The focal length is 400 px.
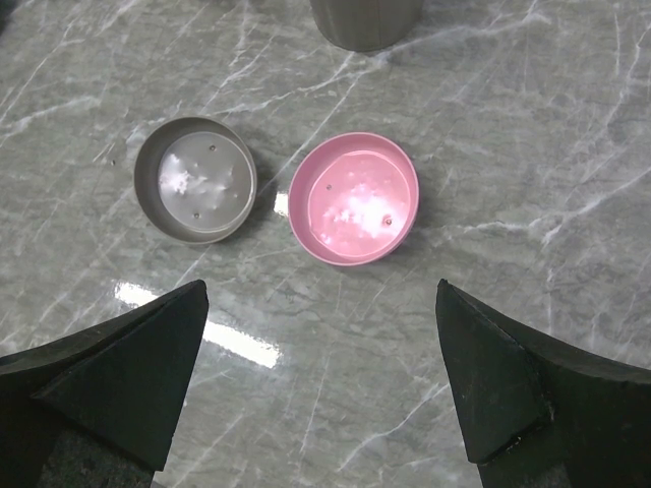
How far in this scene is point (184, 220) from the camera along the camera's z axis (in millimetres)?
374

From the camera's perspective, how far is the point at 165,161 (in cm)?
36.8

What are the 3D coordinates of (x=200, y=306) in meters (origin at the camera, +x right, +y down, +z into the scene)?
(-0.047, 0.023, 0.143)

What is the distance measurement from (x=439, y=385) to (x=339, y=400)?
8.5 centimetres

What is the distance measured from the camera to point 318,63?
1.246 feet

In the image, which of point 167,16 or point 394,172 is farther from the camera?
point 167,16

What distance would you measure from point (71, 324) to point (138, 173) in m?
0.167

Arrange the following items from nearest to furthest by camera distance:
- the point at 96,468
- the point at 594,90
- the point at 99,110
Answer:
the point at 96,468 < the point at 594,90 < the point at 99,110

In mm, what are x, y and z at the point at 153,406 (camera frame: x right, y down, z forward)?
(-48, 44, 107)

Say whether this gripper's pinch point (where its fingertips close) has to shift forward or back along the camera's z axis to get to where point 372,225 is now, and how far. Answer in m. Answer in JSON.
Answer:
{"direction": "forward", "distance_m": 0.191}

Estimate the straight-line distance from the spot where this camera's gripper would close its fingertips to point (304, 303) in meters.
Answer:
0.208

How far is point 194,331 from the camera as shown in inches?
5.38

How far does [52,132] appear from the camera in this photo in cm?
41.8

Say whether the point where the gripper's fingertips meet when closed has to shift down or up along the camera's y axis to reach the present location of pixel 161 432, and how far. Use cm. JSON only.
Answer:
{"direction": "down", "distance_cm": 3.5}

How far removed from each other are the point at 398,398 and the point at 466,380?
236mm

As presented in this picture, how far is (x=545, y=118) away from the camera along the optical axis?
1.117 feet

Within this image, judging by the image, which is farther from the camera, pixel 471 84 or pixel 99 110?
pixel 99 110

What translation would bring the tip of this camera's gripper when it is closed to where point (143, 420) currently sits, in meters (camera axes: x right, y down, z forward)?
(-0.043, 0.027, -0.048)

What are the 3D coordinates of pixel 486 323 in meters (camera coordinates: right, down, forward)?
(0.039, 0.021, 0.101)

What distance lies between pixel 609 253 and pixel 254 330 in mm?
304

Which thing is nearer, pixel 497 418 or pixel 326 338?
pixel 497 418

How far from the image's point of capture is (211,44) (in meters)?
0.401

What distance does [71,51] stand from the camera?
427 millimetres

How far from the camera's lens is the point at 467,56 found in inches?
14.10

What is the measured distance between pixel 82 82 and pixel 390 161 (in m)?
0.340

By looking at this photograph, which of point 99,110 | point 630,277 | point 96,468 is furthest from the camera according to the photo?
point 99,110

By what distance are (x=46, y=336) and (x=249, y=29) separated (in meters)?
0.364
